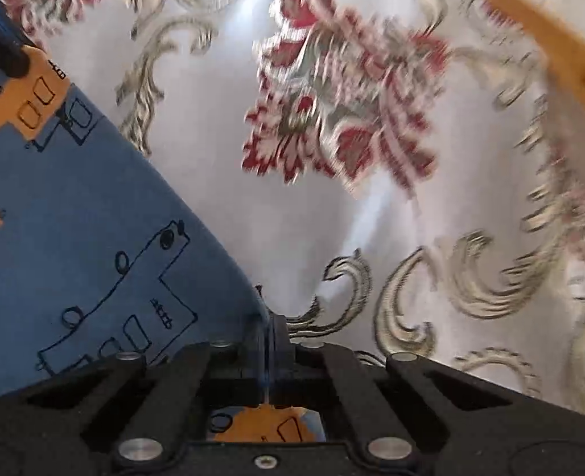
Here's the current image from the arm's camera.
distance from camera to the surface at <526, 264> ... 21.1 centimeters.
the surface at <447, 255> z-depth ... 23.3 centimeters.
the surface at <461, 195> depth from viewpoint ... 25.2 centimeters.
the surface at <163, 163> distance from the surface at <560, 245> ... 22.6 centimeters.
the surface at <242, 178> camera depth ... 23.0 centimeters.
